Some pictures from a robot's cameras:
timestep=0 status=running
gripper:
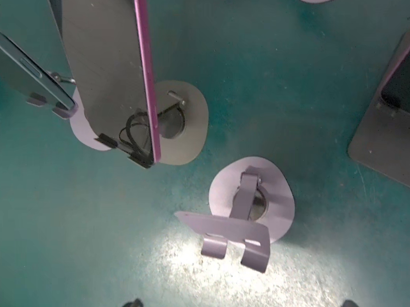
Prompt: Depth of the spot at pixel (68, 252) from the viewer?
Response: 34.3 cm

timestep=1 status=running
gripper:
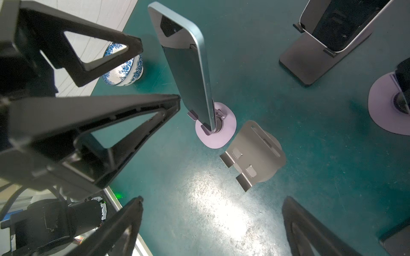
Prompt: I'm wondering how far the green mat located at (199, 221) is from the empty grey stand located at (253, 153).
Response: 18.9 cm

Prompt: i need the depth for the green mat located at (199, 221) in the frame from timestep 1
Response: 27.4 cm

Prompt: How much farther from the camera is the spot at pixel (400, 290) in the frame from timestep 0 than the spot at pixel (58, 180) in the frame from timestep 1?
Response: 13.2 cm

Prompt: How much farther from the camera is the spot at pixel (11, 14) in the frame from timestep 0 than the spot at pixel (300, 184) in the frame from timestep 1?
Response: 15.6 cm

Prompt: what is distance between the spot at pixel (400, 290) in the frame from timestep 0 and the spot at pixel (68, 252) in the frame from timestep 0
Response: 36.4 cm

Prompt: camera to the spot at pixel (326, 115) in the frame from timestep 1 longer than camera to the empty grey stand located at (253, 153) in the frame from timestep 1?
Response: yes

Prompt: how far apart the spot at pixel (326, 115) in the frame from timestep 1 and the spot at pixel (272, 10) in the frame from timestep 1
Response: 21.1 cm

